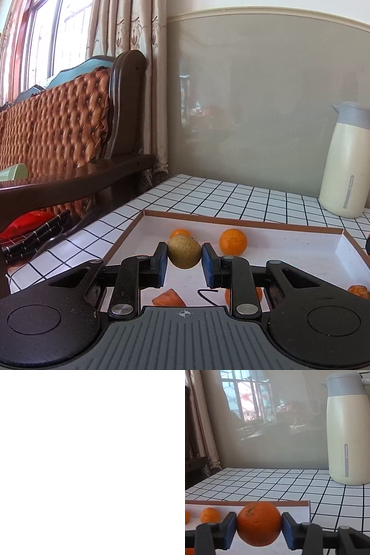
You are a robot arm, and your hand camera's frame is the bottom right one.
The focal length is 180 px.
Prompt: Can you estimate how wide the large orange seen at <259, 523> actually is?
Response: Maybe 1.2 in.

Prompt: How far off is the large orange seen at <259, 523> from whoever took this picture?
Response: I'd say 4.5 in.

